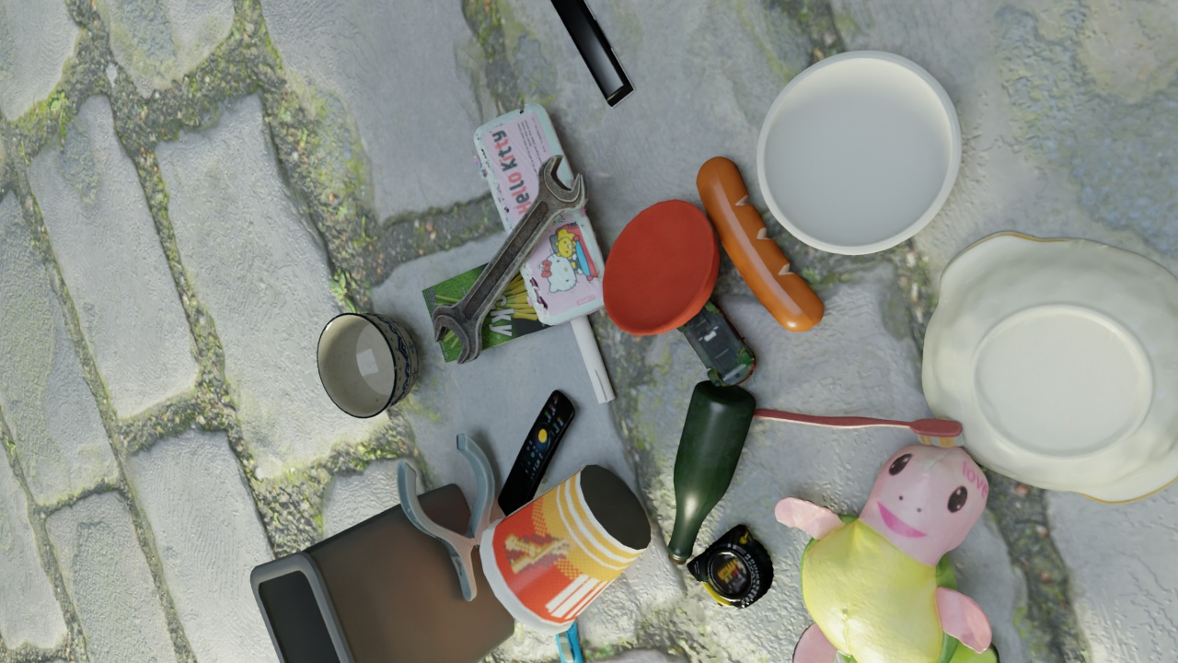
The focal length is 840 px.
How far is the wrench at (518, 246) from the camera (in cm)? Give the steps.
Opposite edges: (581, 174), (457, 339)
Real size across the view ≈ 19.1 cm
Size in the image = sqrt((581 - 457)^2 + (339 - 174)^2) = 206 px
Distance = focal length * real size / size in the image = 840 * 19.1 / 206 = 77.9 cm
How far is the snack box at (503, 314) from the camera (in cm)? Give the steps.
Opposite edges: (429, 316), (524, 282)
Real size across the view ≈ 10.2 cm
Size in the image = sqrt((524 - 429)^2 + (316 - 282)^2) = 101 px
Distance = focal length * real size / size in the image = 840 * 10.2 / 101 = 84.8 cm
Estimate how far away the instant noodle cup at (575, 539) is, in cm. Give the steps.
Opposite edges: (501, 603), (623, 481)
Real size across the view ≈ 16.5 cm
Size in the image = sqrt((623 - 501)^2 + (603 - 481)^2) = 173 px
Distance = focal length * real size / size in the image = 840 * 16.5 / 173 = 80.1 cm
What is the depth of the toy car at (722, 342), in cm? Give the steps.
Opposite edges: (696, 315), (743, 382)
Real size across the view ≈ 7.1 cm
Size in the image = sqrt((743 - 696)^2 + (382 - 315)^2) = 82 px
Distance = focal length * real size / size in the image = 840 * 7.1 / 82 = 72.7 cm
